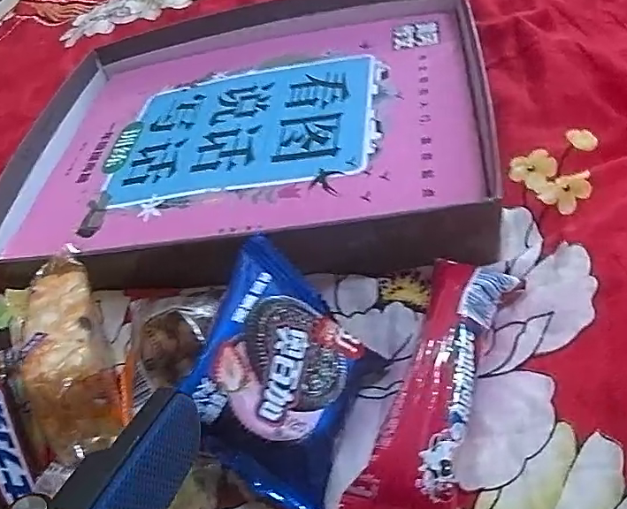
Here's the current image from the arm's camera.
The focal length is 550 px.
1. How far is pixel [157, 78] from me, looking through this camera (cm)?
39.8
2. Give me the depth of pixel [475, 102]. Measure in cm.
27.5
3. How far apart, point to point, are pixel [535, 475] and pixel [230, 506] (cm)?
10.8
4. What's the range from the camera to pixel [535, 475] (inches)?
5.9
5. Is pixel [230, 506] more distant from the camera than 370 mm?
No.
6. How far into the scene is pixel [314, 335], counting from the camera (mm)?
188
